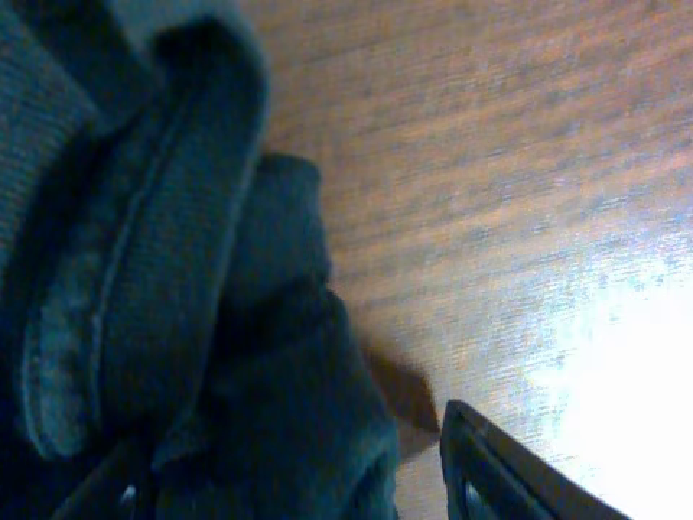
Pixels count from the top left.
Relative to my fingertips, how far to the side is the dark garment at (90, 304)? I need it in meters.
left: 0.034

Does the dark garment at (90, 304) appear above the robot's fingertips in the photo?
yes

